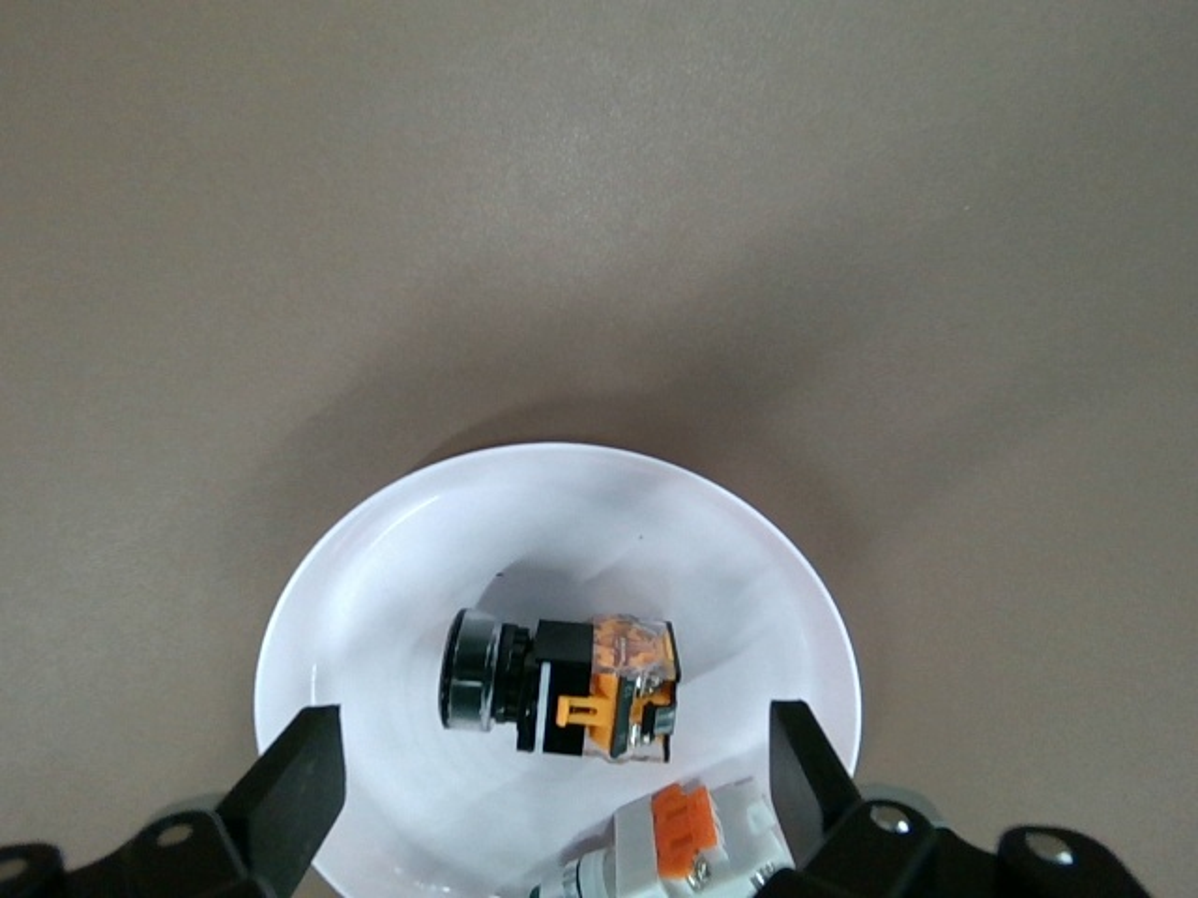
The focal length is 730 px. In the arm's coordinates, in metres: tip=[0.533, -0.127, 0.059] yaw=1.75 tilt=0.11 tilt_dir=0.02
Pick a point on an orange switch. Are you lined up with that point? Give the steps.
Orange switch: pixel (560, 681)
Spot straight below the gripper: (571, 588)
Offset right in the picture ≈ -0.003 m
Offset up in the picture ≈ -0.015 m
Picture right, in the arm's axes = (cos(yaw), sin(yaw)) = (cos(1.75), sin(1.75)) = (-0.178, 0.984)
Picture up, in the arm's axes = (-sin(yaw), cos(yaw)) = (-0.984, -0.178)
Move = offset right × picture right + offset up × picture up = -0.003 × (-0.178, 0.984) + (-0.015) × (-0.984, -0.178) = (0.015, 0.000) m
Goal = tip + move = (0.533, -0.127) + (0.015, 0.000) = (0.548, -0.127) m
Length of the move = √(0.015² + 0.000²) = 0.015 m
Lined up (within 0.02 m)? 0.015 < 0.02, so yes
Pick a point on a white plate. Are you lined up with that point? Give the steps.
White plate: pixel (560, 532)
Spot straight below the gripper: (571, 588)
Offset right in the picture ≈ -0.004 m
Offset up in the picture ≈ 0.020 m
Picture right, in the arm's axes = (cos(yaw), sin(yaw)) = (cos(1.75), sin(1.75)) = (-0.178, 0.984)
Picture up, in the arm's axes = (-sin(yaw), cos(yaw)) = (-0.984, -0.178)
Move = offset right × picture right + offset up × picture up = -0.004 × (-0.178, 0.984) + 0.020 × (-0.984, -0.178) = (-0.019, -0.007) m
Goal = tip + move = (0.533, -0.127) + (-0.019, -0.007) = (0.514, -0.134) m
Length of the move = √((-0.019)² + (-0.007)²) = 0.02025 m
Lined up (within 0.02 m)? 0.02025 ≥ 0.02, so no
